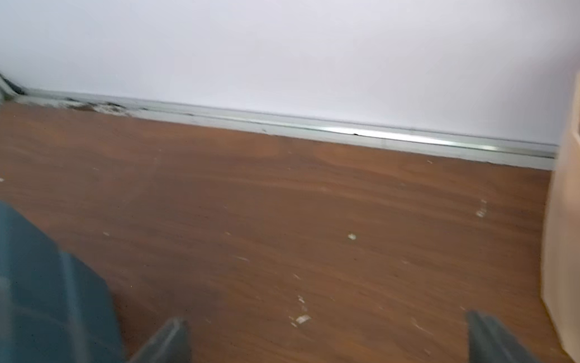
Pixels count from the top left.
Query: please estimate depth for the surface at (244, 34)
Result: 39.6 centimeters.
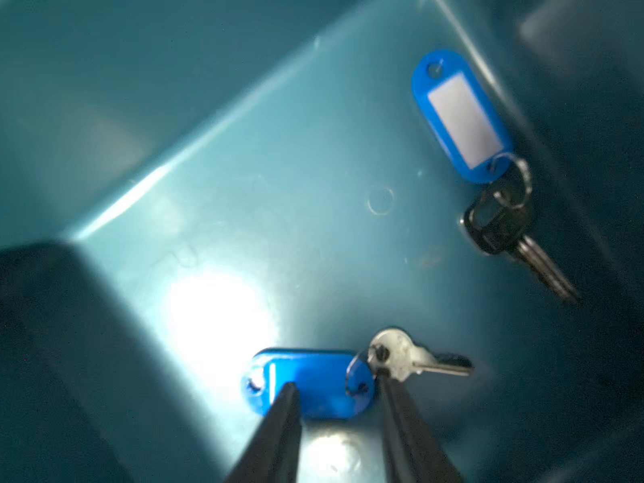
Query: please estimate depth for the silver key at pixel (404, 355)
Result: 9.8 centimeters.
